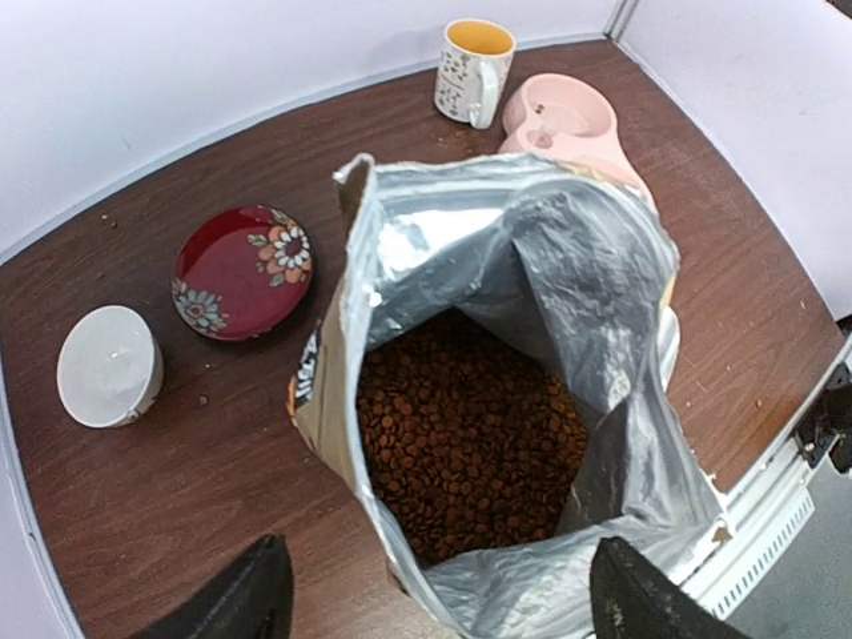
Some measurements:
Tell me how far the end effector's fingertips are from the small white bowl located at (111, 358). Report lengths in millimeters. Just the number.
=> 439
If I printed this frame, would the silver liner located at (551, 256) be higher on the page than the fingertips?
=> Yes.
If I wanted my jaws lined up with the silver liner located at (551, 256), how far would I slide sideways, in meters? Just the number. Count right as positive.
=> 0.050
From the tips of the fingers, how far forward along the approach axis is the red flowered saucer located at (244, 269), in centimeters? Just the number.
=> 36.8
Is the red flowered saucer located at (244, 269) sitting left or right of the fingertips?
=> left
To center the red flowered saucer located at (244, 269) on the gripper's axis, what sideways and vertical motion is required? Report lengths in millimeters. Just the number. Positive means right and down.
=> -211, 35
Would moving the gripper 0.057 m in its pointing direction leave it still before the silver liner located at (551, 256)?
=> Yes.
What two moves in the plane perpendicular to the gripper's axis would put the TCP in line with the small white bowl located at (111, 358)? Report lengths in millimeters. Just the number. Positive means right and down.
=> -338, 92
